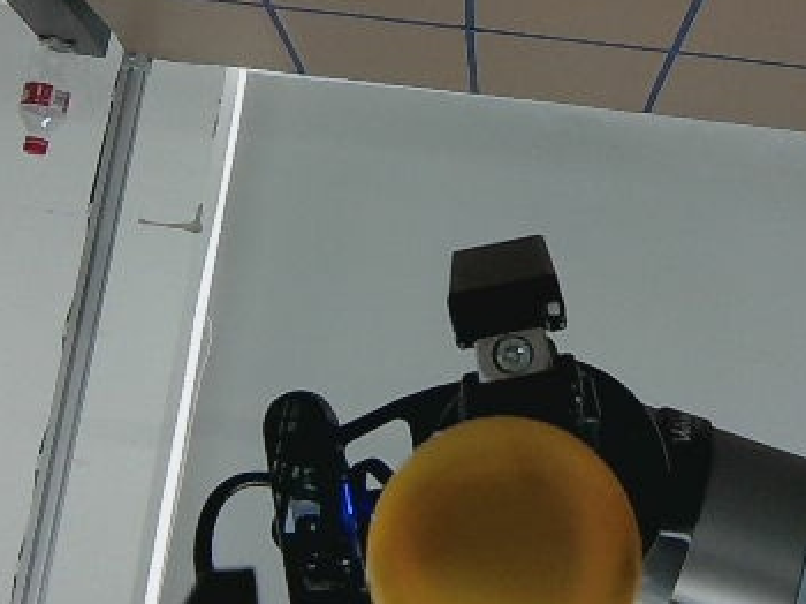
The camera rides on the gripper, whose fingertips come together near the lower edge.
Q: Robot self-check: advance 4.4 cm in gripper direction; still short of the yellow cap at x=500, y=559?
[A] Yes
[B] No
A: [A] Yes
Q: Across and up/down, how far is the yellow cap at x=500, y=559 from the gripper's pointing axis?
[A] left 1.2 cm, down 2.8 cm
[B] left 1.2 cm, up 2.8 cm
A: [A] left 1.2 cm, down 2.8 cm
